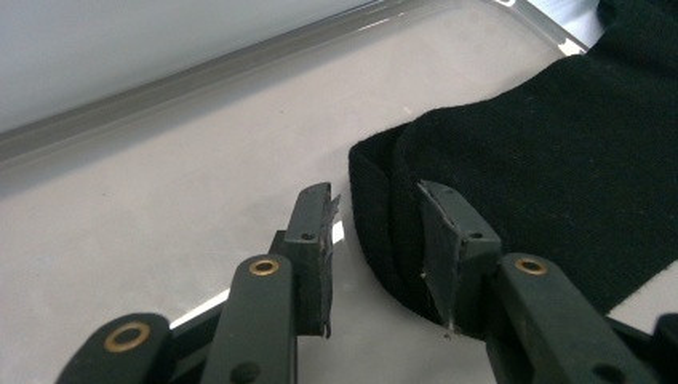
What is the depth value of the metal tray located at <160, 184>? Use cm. 11.9
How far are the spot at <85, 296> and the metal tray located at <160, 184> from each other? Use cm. 4.0
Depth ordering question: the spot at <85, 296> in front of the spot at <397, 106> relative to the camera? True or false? true
